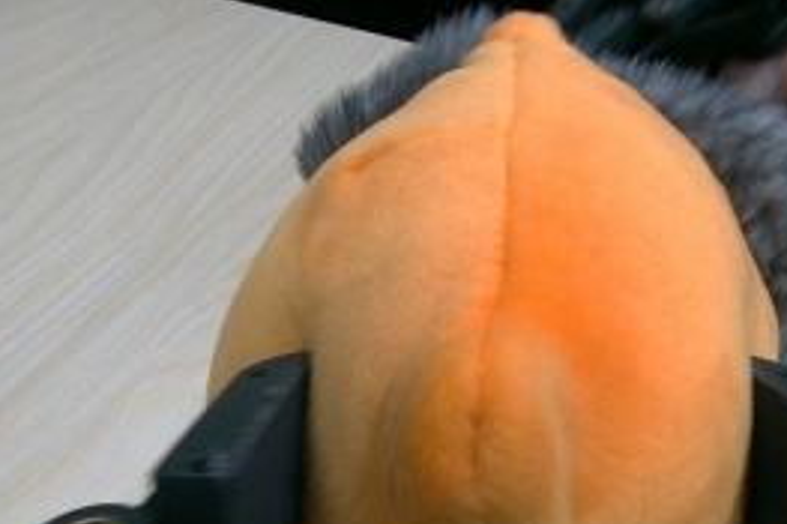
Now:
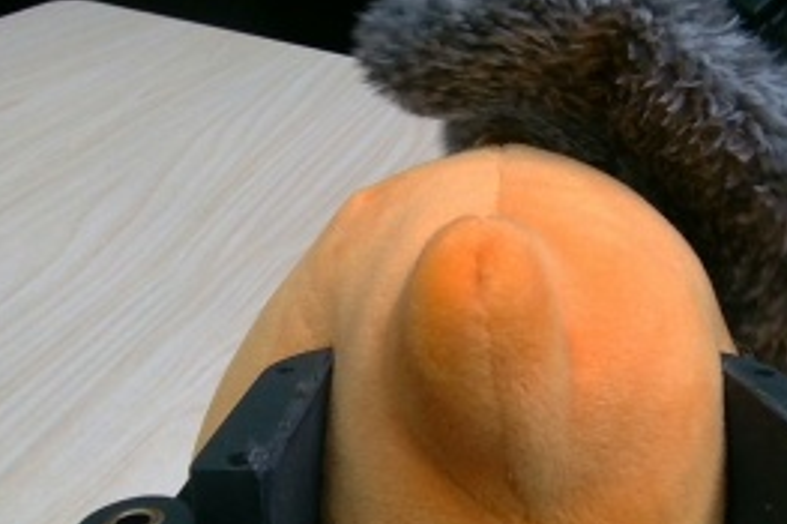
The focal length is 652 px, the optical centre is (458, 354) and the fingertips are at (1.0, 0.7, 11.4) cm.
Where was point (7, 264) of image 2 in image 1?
out of view
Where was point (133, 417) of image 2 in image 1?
[104, 376]
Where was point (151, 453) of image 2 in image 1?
[125, 412]
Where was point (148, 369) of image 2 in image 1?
[117, 328]
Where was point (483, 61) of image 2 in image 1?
out of view
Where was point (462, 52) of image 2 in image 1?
out of view
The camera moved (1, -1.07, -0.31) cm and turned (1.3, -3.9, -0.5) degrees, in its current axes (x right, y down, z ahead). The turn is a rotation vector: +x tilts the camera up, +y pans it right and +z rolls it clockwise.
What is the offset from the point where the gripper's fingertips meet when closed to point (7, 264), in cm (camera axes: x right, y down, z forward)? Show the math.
Same point in image 1: out of view, so can't triangulate
Depth ≈ 27.5 cm
Right of the camera ≈ -19.2 cm
Down from the camera ≈ -3.8 cm
Offset = (right, down, depth) - fingertips = (-19.2, -3.8, 27.5) - (1.0, 0.7, 11.4) = (-20.2, -4.5, 16.1) cm
Would closing now pinch that exact spot? no
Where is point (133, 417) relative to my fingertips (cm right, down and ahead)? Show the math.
Same point in image 1: (104, 376)
Lens distortion: small
Corrected for the turn = (104, 376) rotated by (-1.3, 3.9, 0.5) degrees = (159, 387)
Shift in y = 387 - 417 = -30 px
Pixels from centre = 387 - 354 = 33 px
Depth = (focal length × move down - pixels from centre × move ahead) / shift = (652 × (-1.07) - 33 × (-0.31)) / (-30) = (-697.64 - (-10.23)) / (-30) = -687.41 / (-30) = 22.9 cm
Right of the camera = (x - centre x) × depth / focal length = (133 - 458) × 22.9 / 652 = -11.4 cm
Down from the camera = (y - centre y) × depth / focal length = (417 - 354) × 22.9 / 652 = 2.2 cm
Offset = (right, down, depth) - fingertips = (-11.4, 2.2, 22.9) - (1.0, 0.7, 11.4) = (-12.4, 1.5, 11.5) cm
Would closing now pinch that exact spot? no
